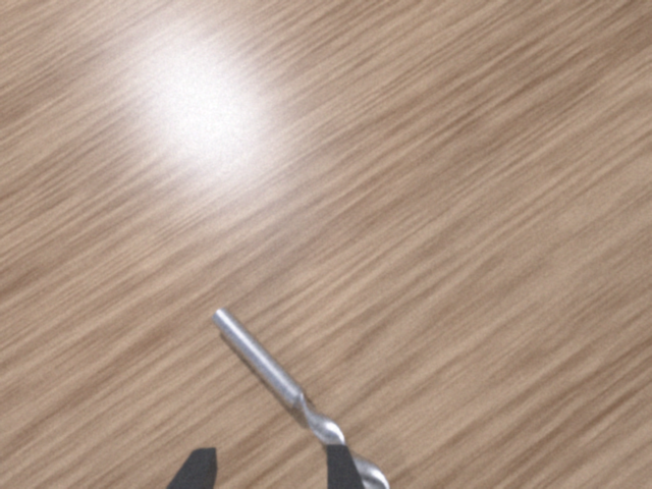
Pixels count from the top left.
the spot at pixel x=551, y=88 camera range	5 inches
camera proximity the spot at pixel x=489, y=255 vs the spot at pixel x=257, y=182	the spot at pixel x=489, y=255
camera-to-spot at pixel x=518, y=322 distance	4 inches
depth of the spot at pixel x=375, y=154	5 inches
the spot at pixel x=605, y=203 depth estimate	5 inches
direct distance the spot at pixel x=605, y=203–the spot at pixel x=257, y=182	3 inches
